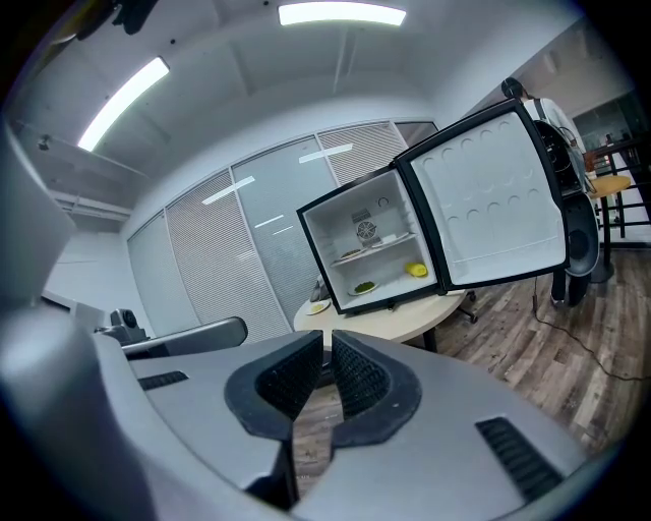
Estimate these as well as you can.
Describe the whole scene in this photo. A gripper with dark, ridged fingertips points toward a small open fridge with a white interior, standing on a pale table. Inside the fridge are a shelf with items on it, a plate with something green, and a yellow object. Behind it are glass partitions with blinds, and a person stands partly hidden behind the open door on the right.
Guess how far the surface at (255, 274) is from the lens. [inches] 62.3 inches
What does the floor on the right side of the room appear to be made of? It appears to be wood or wood-look planks.
